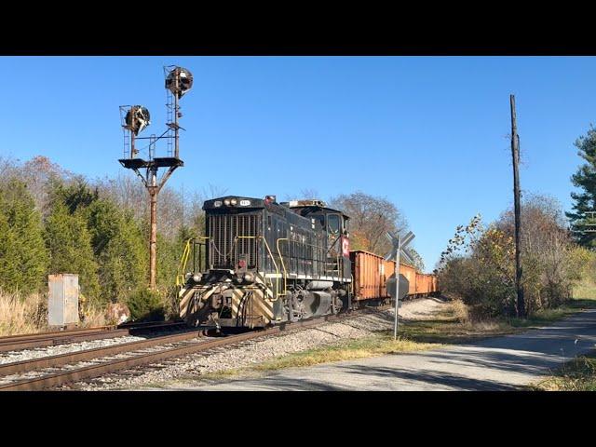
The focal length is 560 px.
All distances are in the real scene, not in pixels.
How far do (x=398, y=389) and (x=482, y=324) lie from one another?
14480mm

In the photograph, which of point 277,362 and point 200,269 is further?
point 200,269

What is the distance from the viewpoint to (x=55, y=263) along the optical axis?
22.9 metres

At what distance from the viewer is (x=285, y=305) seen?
58.4 feet

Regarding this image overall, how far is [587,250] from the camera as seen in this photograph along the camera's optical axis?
1752 inches

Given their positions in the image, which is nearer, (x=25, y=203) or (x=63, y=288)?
(x=63, y=288)

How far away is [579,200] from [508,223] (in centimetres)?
755

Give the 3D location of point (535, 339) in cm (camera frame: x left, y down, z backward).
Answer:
(-680, 333, -1603)

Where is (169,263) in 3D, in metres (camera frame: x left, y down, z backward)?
(6.93, 2.14, -30.23)

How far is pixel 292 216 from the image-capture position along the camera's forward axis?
19.3 meters

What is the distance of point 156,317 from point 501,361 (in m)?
15.3

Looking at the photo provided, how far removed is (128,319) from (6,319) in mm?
5501

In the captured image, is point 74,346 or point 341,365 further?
point 74,346

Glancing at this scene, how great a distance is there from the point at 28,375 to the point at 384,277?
90.6 ft

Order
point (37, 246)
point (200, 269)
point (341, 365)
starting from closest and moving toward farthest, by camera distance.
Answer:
1. point (341, 365)
2. point (200, 269)
3. point (37, 246)

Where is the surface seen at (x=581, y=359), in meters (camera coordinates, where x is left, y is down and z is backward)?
(-5.58, 2.68, -10.99)

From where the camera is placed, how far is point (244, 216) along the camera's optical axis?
54.0 ft

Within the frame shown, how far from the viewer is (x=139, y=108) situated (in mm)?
27406

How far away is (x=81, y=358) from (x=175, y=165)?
16.4 m

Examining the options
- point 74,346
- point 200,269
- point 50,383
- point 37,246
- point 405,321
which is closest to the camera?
point 50,383

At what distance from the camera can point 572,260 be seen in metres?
34.1

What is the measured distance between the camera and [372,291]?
3059 centimetres

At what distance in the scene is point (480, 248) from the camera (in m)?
27.4
